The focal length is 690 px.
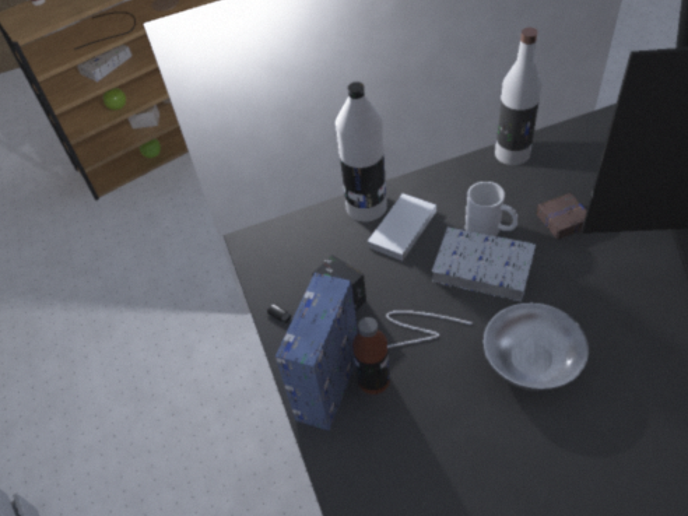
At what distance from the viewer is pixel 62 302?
2384mm

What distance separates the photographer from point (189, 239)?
252.0cm

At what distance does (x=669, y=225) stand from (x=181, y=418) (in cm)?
143.4

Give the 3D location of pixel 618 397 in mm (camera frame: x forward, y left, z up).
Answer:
(1175, -461, -236)

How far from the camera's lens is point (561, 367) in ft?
3.98

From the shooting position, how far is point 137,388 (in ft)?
7.00

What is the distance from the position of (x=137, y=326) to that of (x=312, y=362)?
56.22 inches

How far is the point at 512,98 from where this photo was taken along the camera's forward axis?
1.42 m

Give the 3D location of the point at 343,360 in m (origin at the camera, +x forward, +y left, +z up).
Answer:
(1.169, 0.002, -0.174)

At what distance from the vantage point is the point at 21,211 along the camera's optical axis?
106.27 inches

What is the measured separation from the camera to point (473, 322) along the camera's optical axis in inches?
51.03

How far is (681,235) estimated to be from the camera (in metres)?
1.37

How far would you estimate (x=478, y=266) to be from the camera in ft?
4.39

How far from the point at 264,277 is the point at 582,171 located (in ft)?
2.35

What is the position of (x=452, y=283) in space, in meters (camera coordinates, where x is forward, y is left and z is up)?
(1.349, -0.209, -0.050)
